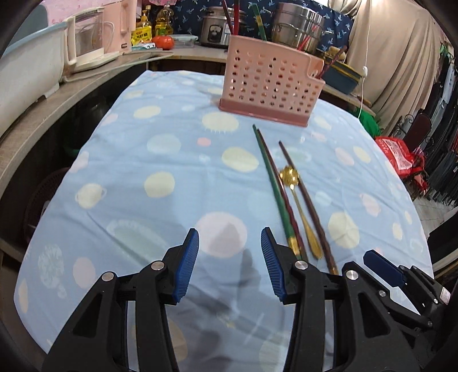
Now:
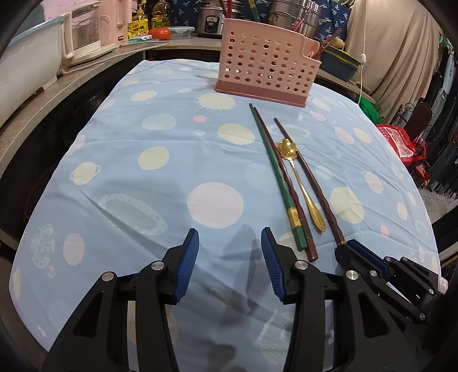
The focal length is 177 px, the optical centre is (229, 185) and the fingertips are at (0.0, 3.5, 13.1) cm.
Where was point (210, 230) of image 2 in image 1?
[214, 259]
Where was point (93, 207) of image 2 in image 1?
[101, 233]
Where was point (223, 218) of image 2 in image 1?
[226, 248]
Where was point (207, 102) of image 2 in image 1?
[210, 122]
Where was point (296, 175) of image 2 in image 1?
[297, 203]
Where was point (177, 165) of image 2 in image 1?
[182, 193]
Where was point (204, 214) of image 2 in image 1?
[209, 244]
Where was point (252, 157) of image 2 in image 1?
[255, 185]
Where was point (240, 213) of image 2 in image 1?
[243, 243]
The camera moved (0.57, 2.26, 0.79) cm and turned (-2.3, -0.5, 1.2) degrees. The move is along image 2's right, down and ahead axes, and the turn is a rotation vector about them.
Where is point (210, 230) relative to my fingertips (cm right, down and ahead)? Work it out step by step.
Same point in image 1: (214, 259)
Lens distortion: too large to triangulate
Estimated depth ≈ 13.7 cm
Right of the camera = (x - centre x) × depth / focal length = (210 - 229) × 13.7 / 177 = -1.5 cm
Down from the camera = (y - centre y) × depth / focal length = (230 - 185) × 13.7 / 177 = 3.5 cm
From the fingertips = (right, down, depth) - fingertips = (-1.5, 3.5, 13.7) - (0.0, 3.5, 13.1) = (-1.5, 0.0, 0.6) cm
If I closed now, would that point be between the fingertips? maybe
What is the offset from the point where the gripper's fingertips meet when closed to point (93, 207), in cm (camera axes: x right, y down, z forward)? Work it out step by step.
Same point in image 1: (101, 233)
Lens distortion: too large to triangulate
Estimated depth ≈ 12.9 cm
Right of the camera ≈ -12.8 cm
Down from the camera ≈ 2.1 cm
From the fingertips = (right, down, depth) - fingertips = (-12.8, 2.1, 12.9) - (0.0, 3.5, 13.1) = (-12.8, -1.4, -0.2) cm
If I closed now, would that point be between the fingertips? no
